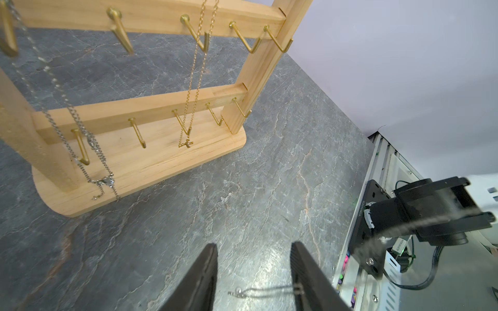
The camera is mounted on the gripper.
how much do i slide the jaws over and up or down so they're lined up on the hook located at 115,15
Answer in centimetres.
left by 7.7 centimetres and up by 10.9 centimetres
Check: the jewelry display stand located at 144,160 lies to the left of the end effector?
yes
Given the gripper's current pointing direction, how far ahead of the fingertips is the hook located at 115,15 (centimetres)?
5.9 centimetres
